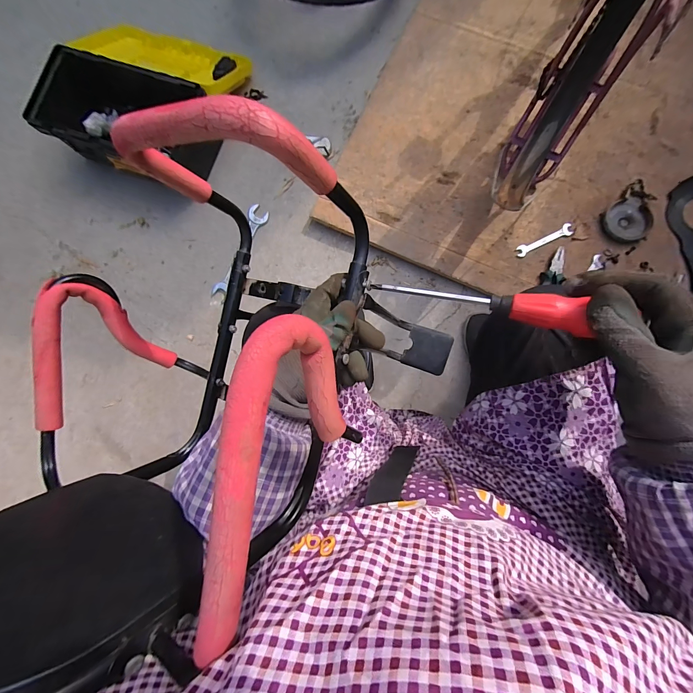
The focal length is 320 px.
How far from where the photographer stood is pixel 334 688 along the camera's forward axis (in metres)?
0.133

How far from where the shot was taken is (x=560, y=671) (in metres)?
0.119

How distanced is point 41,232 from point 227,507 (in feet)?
4.159

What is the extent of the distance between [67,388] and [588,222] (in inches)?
57.47

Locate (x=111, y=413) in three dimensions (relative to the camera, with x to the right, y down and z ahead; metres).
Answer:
(-0.649, 0.186, 0.892)

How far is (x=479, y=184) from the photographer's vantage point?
2.789 feet

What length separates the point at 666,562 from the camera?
0.797 feet

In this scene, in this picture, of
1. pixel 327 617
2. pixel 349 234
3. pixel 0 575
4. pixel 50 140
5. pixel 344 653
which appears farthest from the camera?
pixel 50 140

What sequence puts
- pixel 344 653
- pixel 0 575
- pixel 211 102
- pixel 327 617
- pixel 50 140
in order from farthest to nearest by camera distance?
pixel 50 140
pixel 0 575
pixel 211 102
pixel 327 617
pixel 344 653

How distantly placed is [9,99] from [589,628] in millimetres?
1794

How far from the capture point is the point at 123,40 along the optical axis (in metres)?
0.988

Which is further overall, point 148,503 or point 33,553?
point 148,503

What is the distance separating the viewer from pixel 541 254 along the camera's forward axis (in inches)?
32.53

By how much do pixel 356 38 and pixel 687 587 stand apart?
138.3 centimetres

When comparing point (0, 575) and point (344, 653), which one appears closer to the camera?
point (344, 653)

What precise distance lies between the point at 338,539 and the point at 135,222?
1.104 meters

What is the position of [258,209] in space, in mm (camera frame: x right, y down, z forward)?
(-255, -394, 933)

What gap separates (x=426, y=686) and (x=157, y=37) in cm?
152.4

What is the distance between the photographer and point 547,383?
36.3cm

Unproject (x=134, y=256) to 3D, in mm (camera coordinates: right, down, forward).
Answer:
(-633, -267, 962)

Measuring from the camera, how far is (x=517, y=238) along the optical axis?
0.826 meters

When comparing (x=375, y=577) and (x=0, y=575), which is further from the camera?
(x=0, y=575)

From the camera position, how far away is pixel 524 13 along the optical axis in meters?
0.900
